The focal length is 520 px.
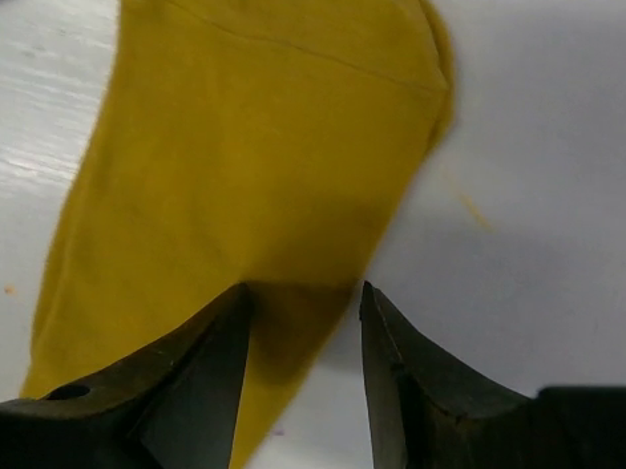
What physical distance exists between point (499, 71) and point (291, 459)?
13.5cm

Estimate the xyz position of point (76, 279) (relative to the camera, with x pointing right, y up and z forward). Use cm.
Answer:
(-7.0, -1.3, 15.6)

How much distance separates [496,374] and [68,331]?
13.1cm

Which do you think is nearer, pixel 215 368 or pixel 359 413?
pixel 215 368

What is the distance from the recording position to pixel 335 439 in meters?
0.169

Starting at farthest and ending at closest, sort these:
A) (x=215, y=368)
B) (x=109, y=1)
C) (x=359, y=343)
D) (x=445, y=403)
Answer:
1. (x=359, y=343)
2. (x=109, y=1)
3. (x=215, y=368)
4. (x=445, y=403)

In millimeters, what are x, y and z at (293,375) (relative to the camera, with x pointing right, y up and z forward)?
(-6, -44, 162)

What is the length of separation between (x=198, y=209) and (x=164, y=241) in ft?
0.048

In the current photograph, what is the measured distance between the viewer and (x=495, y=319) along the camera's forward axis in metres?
0.150

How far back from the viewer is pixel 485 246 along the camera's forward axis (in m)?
0.143

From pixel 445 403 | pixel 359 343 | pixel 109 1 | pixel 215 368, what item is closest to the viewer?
pixel 445 403

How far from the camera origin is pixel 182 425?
8.3 centimetres

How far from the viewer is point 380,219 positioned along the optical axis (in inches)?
5.59

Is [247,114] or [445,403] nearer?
[445,403]

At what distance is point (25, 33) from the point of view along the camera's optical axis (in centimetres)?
13.6

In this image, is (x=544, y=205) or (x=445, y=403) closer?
(x=445, y=403)

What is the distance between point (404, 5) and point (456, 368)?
84mm

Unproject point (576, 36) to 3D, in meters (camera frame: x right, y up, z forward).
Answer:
(0.063, 0.048, 0.123)

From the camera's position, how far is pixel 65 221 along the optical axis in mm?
152

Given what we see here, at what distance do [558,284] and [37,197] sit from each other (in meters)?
0.150

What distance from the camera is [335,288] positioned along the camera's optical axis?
15.0 centimetres

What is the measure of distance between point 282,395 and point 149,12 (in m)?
0.116

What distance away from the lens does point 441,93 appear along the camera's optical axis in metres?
0.129
